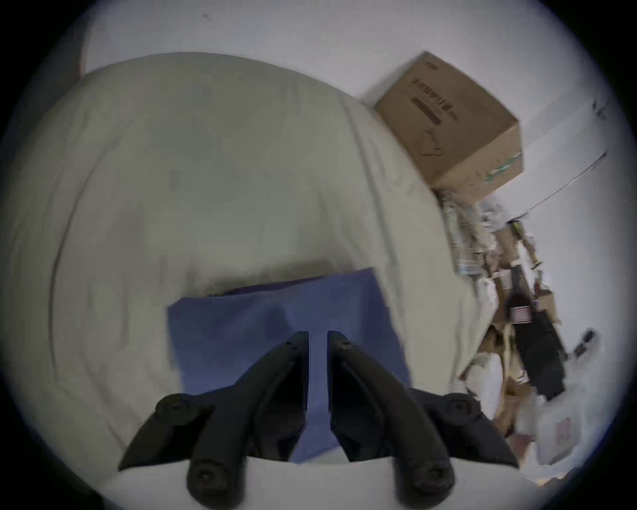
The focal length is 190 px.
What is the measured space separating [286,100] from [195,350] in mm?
537

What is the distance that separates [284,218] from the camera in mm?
228

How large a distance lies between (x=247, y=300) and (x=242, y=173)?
0.168 metres

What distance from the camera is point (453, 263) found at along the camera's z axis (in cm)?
46.5

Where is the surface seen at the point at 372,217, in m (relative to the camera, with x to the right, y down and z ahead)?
(0.096, -0.068, 0.322)

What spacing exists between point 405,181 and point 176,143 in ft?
1.821

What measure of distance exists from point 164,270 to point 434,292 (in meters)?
0.444

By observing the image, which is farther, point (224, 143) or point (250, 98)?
point (250, 98)

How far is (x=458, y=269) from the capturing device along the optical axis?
1.514ft

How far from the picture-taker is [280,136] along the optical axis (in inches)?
11.52

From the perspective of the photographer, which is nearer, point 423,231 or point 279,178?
point 279,178

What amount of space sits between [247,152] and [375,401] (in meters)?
0.304

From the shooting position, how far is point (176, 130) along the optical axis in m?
0.190

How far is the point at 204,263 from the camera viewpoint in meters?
0.162

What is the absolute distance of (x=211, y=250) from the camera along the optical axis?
0.170 metres

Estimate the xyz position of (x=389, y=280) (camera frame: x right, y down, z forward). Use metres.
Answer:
(0.111, 0.039, 0.281)

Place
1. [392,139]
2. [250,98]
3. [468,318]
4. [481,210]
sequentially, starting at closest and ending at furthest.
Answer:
[250,98] < [468,318] < [392,139] < [481,210]

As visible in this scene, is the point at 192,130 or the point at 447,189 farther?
the point at 447,189

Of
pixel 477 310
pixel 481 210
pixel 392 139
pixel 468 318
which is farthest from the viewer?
pixel 481 210

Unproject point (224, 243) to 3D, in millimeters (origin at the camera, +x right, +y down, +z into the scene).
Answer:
(-97, -12, 179)

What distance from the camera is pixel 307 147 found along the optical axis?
315 millimetres

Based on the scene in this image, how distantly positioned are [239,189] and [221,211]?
4.1 cm

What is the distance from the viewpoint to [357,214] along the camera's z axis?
30.3cm
